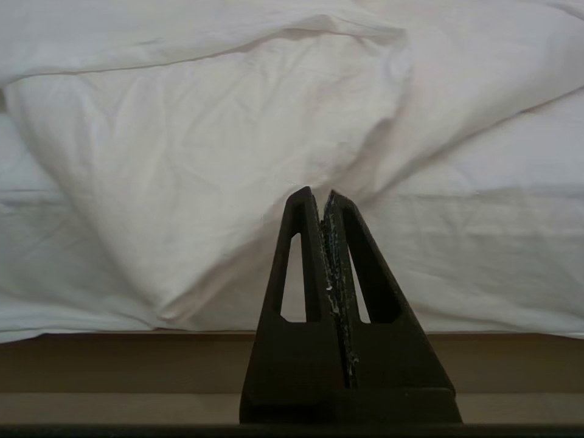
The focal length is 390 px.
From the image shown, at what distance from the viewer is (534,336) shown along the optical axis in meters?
0.651

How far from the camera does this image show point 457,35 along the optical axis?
1.602 ft

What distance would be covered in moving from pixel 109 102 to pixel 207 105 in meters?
0.111

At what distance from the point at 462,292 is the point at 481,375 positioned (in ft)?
1.154

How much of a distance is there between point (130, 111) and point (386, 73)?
0.257 m

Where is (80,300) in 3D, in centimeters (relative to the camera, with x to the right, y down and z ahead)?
(-29.3, 11.2, 54.3)

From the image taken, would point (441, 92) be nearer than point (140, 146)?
No

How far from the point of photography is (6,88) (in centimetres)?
46.4

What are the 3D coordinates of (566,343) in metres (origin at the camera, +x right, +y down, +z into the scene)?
(0.475, 0.215, 0.673)

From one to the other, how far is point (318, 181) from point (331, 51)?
0.153m

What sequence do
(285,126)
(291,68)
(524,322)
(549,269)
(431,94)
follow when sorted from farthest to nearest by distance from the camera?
(524,322) → (549,269) → (431,94) → (291,68) → (285,126)

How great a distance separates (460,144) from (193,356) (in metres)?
0.581

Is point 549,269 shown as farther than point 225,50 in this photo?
Yes

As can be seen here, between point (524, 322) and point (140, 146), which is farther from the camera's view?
point (524, 322)

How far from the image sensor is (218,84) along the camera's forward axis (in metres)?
0.389

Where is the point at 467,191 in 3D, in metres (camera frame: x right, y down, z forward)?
(0.195, -0.031, 0.438)

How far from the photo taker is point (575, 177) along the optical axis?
1.464 ft

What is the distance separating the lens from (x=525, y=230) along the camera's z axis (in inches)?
17.96

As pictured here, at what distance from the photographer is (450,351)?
691mm

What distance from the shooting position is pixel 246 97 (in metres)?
0.367

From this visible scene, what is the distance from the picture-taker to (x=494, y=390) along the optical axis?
771 mm

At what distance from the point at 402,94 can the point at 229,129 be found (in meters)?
0.173

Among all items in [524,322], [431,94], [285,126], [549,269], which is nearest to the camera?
[285,126]
